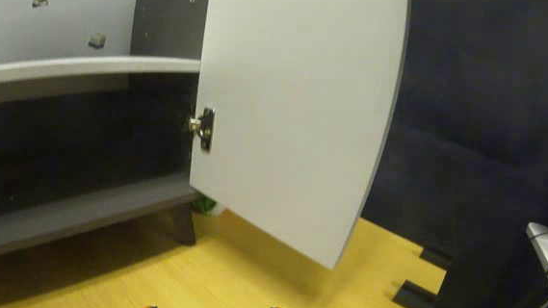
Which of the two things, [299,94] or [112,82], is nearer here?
[299,94]

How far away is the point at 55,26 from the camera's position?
40.3cm

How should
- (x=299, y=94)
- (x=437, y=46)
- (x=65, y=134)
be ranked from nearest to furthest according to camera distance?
(x=299, y=94) < (x=65, y=134) < (x=437, y=46)

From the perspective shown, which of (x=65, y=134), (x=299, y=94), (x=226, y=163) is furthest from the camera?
(x=65, y=134)

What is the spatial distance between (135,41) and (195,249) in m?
0.452

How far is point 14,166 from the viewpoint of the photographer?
359mm

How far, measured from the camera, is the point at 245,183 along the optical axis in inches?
13.45

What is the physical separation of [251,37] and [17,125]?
1.379ft

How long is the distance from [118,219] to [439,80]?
1106 mm

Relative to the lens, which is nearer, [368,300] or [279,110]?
[279,110]

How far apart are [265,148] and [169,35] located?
0.922ft

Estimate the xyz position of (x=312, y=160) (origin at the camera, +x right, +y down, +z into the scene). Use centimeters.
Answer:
(3.6, 0.6, 28.4)

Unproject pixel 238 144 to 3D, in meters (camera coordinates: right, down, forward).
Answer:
(-0.039, -0.012, 0.341)

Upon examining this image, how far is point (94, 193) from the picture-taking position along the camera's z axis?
0.341 metres

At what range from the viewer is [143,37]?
49.1 centimetres

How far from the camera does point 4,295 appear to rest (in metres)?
0.244

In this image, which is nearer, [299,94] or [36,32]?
[299,94]

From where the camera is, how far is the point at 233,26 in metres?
0.320

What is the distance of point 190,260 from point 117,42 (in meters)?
0.480

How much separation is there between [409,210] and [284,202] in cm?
96.0

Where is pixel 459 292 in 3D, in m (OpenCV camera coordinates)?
(0.836, 0.621, 1.021)

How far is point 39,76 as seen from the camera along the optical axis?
210mm

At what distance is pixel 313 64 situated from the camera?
269 millimetres
